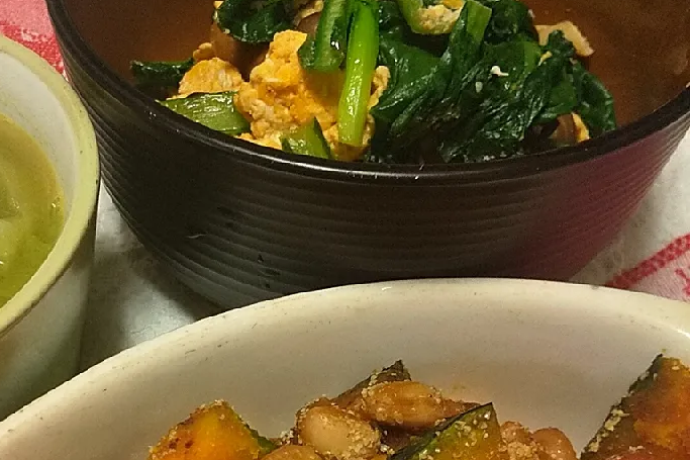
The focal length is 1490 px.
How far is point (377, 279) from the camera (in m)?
0.276
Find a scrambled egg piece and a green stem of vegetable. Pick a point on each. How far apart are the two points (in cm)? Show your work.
Scrambled egg piece: pixel (298, 97), depth ≈ 31.0 cm
Green stem of vegetable: pixel (358, 70), depth ≈ 30.5 cm
Offset in the image plane ≈ 1.3 cm
Depth offset = 31.0 - 30.5 = 0.5 cm
Straight-line distance = √(offset in the image plane² + depth offset²) = √(1.3² + 0.5²) = 1.4 cm
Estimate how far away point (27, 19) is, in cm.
39.5
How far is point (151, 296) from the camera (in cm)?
32.1
